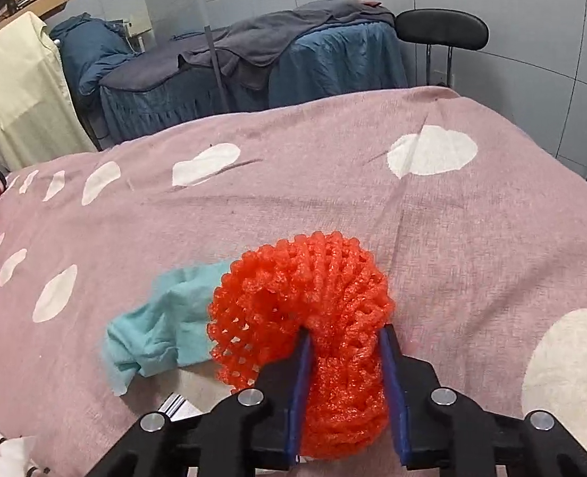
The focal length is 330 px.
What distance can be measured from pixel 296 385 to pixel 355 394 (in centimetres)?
2.6

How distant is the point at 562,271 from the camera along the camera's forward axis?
120 mm

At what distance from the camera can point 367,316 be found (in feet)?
0.372

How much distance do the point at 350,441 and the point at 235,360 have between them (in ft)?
0.167

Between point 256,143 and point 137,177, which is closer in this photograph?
point 256,143

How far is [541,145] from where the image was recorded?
87.5 cm

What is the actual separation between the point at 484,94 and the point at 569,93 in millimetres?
320

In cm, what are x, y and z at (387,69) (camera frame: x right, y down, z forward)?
(27.7, -54.2, 91.2)

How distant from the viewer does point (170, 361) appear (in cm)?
15.8

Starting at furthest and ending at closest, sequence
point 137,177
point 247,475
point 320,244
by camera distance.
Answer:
1. point 137,177
2. point 320,244
3. point 247,475

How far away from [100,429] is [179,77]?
38.32 inches

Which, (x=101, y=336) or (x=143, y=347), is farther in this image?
(x=101, y=336)

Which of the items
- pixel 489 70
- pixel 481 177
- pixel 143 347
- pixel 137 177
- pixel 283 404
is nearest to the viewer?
pixel 283 404

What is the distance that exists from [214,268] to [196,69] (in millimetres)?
787

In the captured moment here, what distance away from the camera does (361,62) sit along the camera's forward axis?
0.817m

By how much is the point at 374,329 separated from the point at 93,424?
0.171 m

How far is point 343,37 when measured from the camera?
2.454 feet

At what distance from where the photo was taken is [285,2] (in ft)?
4.162

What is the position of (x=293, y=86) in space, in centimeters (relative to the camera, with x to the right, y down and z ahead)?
(-1.1, -37.1, 74.7)

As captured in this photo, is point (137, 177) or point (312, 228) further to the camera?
point (137, 177)

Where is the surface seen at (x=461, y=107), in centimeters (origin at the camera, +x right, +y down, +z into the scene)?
(14.0, -11.6, 24.0)

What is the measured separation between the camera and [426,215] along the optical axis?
0.166 metres

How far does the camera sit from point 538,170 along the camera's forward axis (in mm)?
172
